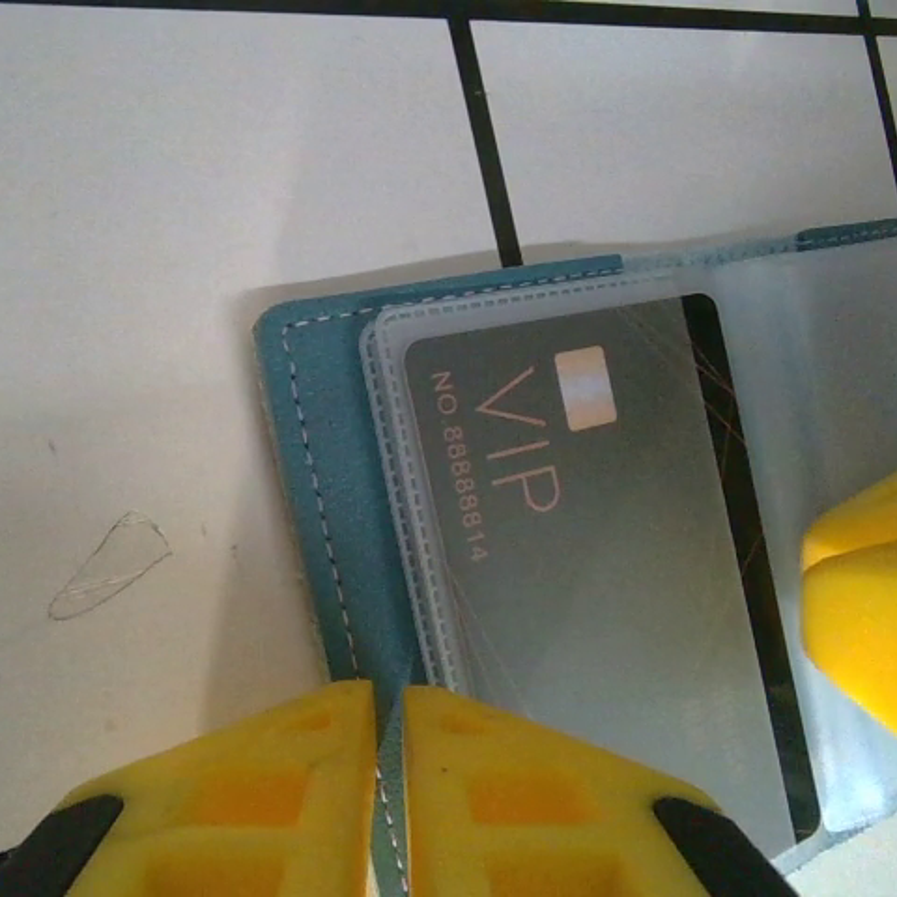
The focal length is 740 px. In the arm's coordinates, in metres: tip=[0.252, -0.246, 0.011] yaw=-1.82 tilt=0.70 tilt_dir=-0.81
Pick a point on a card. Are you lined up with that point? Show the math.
Card: at (602, 561)
Spot straight below the gripper: (371, 714)
Gap right in the image ~ 0.031 m
Gap up in the image ~ 0.020 m
Image right, in the arm's axes = (cos(yaw), sin(yaw)) = (cos(-1.82), sin(-1.82)) = (-0.247, -0.969)
Image up, in the arm's axes = (-sin(yaw), cos(yaw)) = (0.969, -0.247)
Move = gap right * image right + gap up * image up = 0.031 * (-0.247, -0.969) + 0.020 * (0.969, -0.247) = (0.012, -0.035) m
New position = tip + move = (0.252, -0.246) + (0.012, -0.035) = (0.264, -0.281) m
Length of the move = sqrt(0.012**2 + (-0.035)**2) = 0.037 m
Lined up (within 0.02 m)? 0.037 >= 0.02, so no
